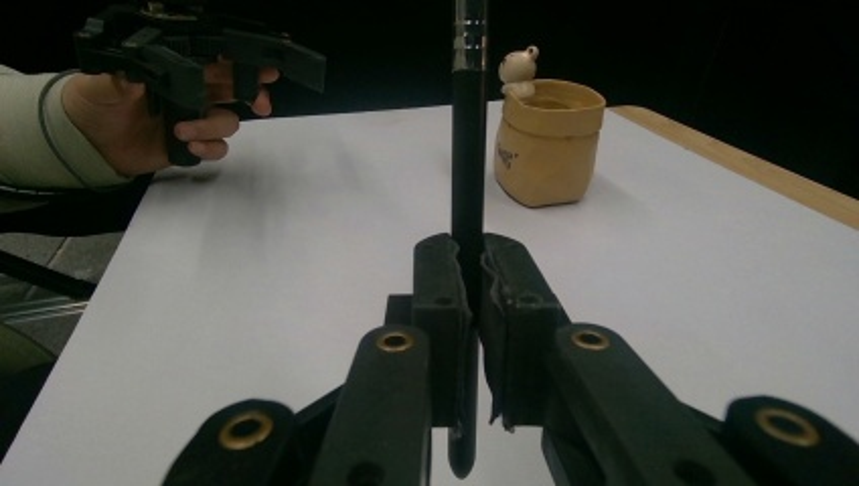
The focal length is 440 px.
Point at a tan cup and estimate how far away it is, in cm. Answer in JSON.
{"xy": [550, 126], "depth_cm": 30.0}
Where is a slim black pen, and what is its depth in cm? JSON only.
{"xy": [473, 203], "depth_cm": 8.7}
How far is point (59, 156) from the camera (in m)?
0.317
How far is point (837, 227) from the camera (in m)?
0.319
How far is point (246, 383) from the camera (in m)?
0.200
